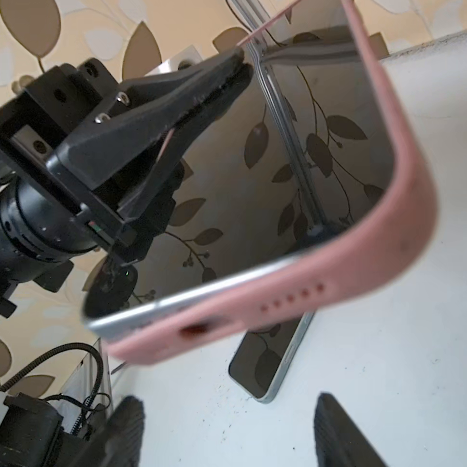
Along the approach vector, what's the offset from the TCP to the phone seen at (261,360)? The forward offset of the phone seen at (261,360) from the gripper's fingertips along the gripper's axis is 7 in.
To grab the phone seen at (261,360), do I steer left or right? To bring the tool in line with the phone seen at (261,360), nudge it right.
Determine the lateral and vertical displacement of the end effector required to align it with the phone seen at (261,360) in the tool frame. To line the gripper up with the phone seen at (261,360) in its own frame, it should move 2 in right and 7 in down.
